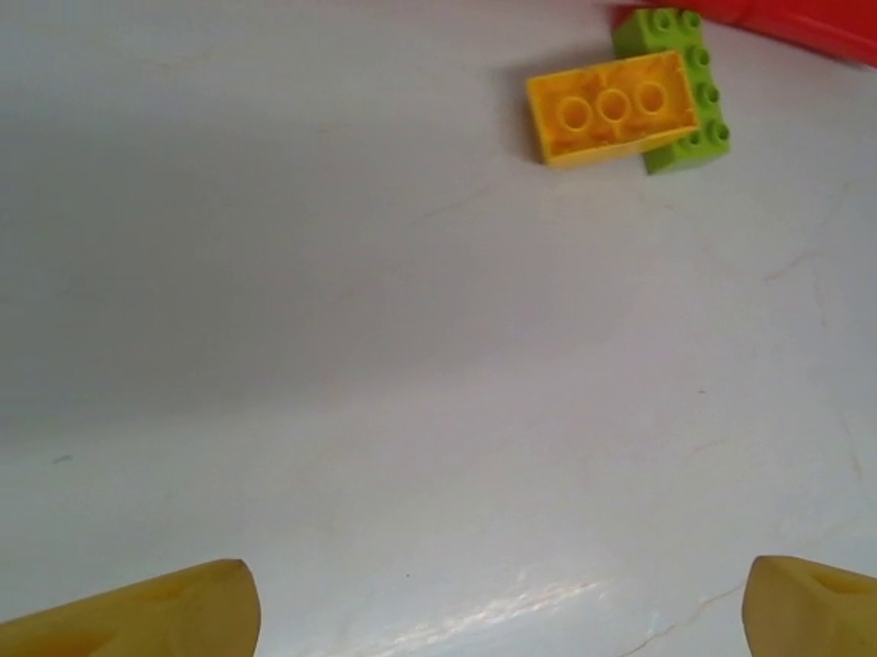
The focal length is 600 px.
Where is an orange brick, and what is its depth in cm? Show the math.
Pixel: (611, 107)
Opposite edges: (605, 63), (623, 157)
Size in pixels = sqrt((623 - 605)**2 + (157 - 63)**2) = 96 px
True size ~ 3.5 cm
Distance from the camera = focal length * true size / size in pixels = 600 * 3.5 / 96 = 21.9 cm
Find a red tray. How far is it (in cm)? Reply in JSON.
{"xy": [825, 23], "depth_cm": 26.2}
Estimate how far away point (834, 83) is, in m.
0.314
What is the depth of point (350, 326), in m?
0.206
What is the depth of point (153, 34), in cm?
18.7
